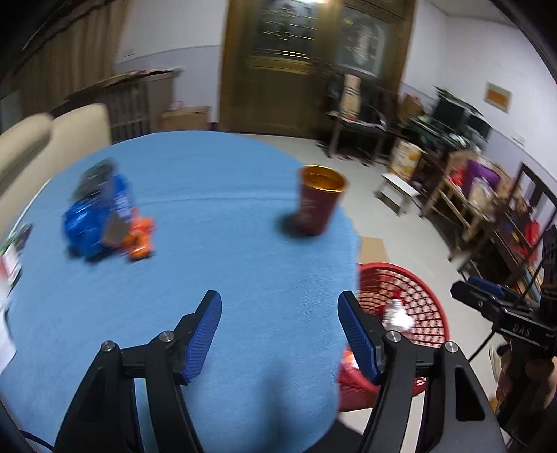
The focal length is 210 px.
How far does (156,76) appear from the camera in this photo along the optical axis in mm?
1297

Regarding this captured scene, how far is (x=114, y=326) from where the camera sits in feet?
0.573

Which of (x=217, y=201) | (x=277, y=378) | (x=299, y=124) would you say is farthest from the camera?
(x=299, y=124)

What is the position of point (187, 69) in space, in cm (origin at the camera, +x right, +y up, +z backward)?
(-98.8, 188.0, -165.9)

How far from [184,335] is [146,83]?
2.115 m

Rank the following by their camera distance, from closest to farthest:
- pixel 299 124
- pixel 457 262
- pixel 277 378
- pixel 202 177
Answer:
pixel 277 378 → pixel 202 177 → pixel 457 262 → pixel 299 124

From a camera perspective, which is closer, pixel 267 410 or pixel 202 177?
pixel 267 410

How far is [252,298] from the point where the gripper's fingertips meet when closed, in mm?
110

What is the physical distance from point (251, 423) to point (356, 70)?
9.624 feet

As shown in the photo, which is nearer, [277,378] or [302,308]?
[277,378]

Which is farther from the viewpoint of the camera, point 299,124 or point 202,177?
point 299,124

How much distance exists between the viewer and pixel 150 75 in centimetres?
121.2

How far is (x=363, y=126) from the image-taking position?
181.5cm

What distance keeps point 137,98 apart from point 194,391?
2.173 metres

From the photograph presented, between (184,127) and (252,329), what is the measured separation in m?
2.186

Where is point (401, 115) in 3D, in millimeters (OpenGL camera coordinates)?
(1552, 1543, -2018)

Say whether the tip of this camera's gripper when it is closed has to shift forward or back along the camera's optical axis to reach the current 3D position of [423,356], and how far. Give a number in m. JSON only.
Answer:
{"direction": "back", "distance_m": 0.067}

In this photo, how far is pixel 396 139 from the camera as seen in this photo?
6.425ft

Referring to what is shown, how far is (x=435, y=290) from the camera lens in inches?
39.81

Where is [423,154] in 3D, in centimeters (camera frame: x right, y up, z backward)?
(133.1, 77.6, -150.7)

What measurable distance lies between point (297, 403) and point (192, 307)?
14.8cm

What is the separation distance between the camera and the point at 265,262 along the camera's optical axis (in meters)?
0.271

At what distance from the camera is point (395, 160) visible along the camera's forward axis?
1.949m

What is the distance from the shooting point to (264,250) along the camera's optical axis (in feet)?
0.939

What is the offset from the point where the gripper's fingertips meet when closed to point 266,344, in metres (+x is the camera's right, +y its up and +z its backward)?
(-0.010, -0.070, -0.066)

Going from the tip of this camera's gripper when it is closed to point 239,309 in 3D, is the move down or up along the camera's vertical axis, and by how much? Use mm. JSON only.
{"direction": "down", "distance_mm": 41}

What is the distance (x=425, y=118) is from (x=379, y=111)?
23.22 inches
